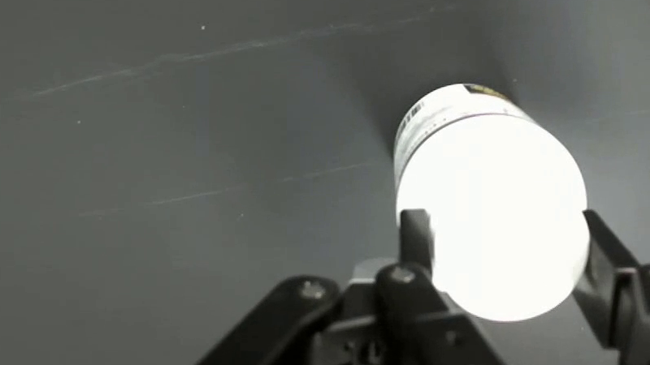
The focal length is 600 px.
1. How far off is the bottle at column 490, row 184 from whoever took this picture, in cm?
15.8
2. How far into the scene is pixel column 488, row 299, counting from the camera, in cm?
15.8
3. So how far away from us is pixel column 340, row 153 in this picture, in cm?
25.7
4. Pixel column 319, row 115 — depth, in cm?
25.4
